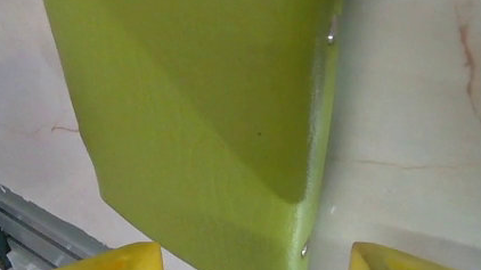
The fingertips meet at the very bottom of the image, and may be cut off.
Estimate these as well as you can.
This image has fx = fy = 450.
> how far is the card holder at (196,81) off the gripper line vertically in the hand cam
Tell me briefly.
3.4 centimetres up.
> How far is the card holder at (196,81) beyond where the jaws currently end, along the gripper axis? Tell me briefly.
Approximately 1.8 centimetres.
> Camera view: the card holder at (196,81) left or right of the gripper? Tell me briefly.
Left, I think.
